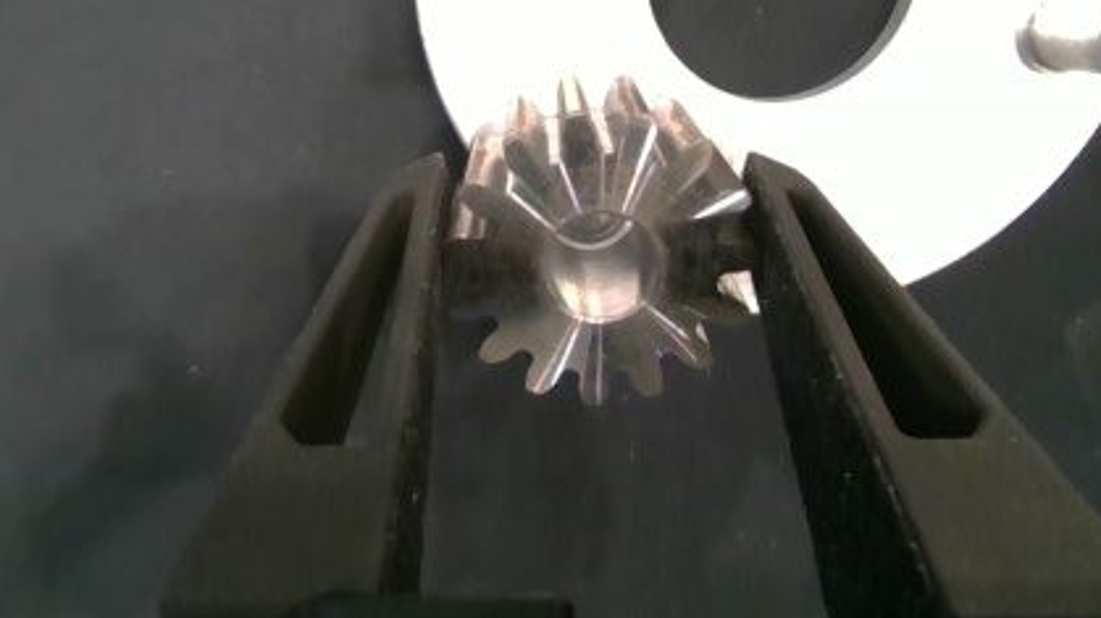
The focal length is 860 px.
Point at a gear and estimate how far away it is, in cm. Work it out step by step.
Pixel: (592, 182)
Opposite edges: (601, 106), (601, 398)
Size in the image = 398 - 106 = 292 px
Physical size ~ 3.9 cm
Distance from the camera = focal length * physical size / size in the image = 860 * 3.9 / 292 = 11.5 cm
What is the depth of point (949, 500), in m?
0.070
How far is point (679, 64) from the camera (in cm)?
16.5
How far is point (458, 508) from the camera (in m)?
0.199
